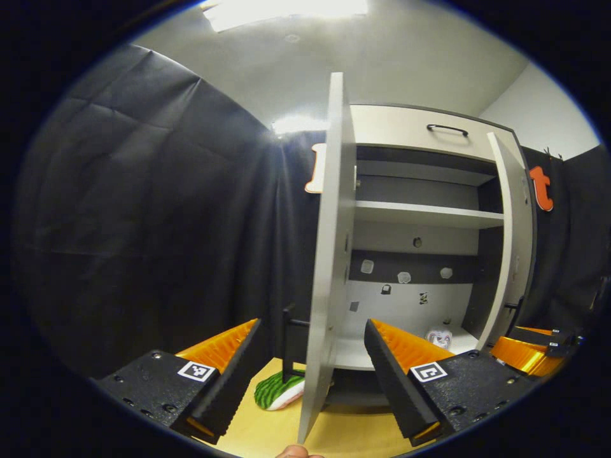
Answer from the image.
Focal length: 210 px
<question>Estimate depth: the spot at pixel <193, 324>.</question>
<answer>52.8 centimeters</answer>
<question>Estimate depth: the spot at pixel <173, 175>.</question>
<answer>51.2 centimeters</answer>
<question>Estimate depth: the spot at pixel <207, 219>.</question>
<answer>63.5 centimeters</answer>
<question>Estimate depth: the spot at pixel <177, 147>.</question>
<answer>51.2 centimeters</answer>
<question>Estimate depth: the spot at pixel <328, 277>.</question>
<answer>15.1 centimeters</answer>
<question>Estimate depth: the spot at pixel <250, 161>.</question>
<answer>84.1 centimeters</answer>
